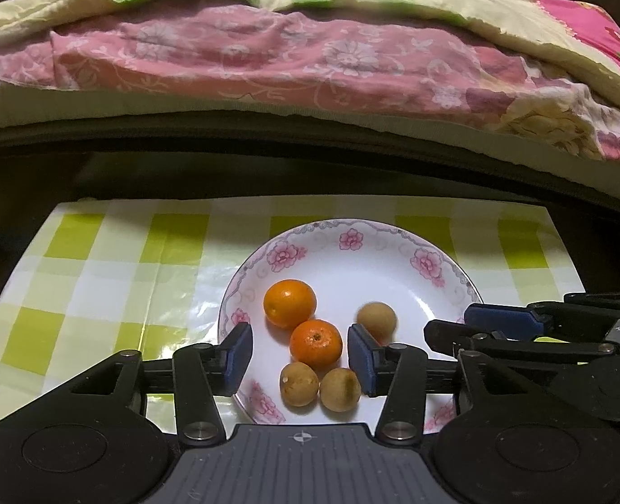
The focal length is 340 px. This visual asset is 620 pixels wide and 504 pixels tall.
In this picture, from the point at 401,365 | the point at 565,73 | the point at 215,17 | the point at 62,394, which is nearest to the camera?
the point at 62,394

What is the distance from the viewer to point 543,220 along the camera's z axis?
294 millimetres

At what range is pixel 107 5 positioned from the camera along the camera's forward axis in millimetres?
206

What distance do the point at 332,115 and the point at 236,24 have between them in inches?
4.23

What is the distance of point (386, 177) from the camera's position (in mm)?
291

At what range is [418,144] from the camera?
274 millimetres

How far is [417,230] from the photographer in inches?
11.60

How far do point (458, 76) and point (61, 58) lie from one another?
0.336 m

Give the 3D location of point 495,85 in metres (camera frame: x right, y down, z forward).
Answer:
(0.151, -0.135, 0.219)

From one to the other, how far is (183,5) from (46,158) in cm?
21.5

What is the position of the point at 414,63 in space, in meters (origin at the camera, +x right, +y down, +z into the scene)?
(0.081, -0.145, 0.221)

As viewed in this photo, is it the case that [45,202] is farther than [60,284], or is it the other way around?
[45,202]

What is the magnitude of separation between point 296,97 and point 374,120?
2.74 inches

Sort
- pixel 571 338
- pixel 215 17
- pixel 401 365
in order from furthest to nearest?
pixel 215 17, pixel 571 338, pixel 401 365

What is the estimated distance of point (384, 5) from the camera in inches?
8.88

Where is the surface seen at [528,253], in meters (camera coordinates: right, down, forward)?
(0.222, 0.001, 0.289)

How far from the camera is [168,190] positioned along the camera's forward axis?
12.23 inches

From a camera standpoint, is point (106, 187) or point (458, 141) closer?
point (458, 141)

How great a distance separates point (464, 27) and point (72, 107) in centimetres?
37.6

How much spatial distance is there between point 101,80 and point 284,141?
0.559 feet

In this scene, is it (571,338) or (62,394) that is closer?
(62,394)

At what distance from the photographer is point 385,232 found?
0.259 m

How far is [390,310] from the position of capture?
21.1 cm
